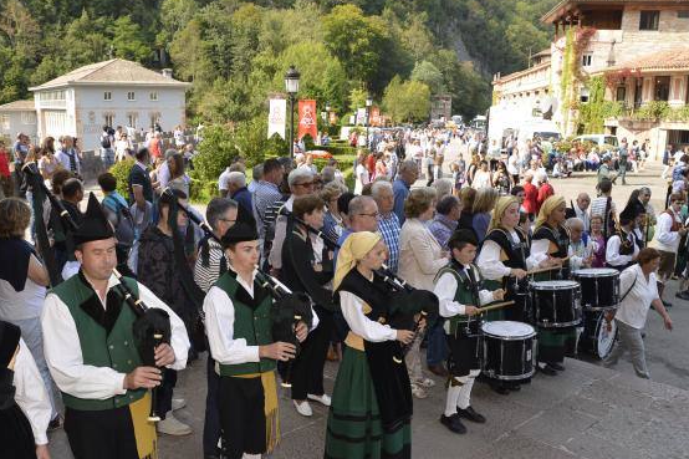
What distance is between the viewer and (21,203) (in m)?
4.29

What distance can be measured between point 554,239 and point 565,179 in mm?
22816

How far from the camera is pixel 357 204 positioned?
5002 mm

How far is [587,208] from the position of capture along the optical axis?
31.3ft

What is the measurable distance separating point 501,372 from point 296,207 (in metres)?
2.23

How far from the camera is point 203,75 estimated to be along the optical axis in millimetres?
72180

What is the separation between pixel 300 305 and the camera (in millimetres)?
3526

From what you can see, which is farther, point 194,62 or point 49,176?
point 194,62

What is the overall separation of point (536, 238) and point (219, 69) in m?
70.9

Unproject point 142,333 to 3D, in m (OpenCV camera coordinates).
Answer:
(-0.95, 0.49, 2.93)

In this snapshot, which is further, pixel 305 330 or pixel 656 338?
pixel 656 338

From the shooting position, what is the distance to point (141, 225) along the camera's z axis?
7150 millimetres

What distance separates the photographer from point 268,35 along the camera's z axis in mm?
77405

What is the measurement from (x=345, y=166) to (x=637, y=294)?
2305 cm

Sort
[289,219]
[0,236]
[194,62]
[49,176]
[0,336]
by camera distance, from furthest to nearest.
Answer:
[194,62] → [49,176] → [289,219] → [0,236] → [0,336]

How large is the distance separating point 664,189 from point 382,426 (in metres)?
24.3

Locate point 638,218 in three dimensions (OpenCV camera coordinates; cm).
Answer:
(421, -16, 918)

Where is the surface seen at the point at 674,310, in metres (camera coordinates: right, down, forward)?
(5.53, 1.36, 10.70)

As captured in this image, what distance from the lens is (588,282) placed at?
706 centimetres

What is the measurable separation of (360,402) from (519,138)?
40.1 meters

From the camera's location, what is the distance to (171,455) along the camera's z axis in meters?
4.63

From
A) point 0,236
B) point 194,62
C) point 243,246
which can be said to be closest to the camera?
point 243,246

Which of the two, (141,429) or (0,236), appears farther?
(0,236)
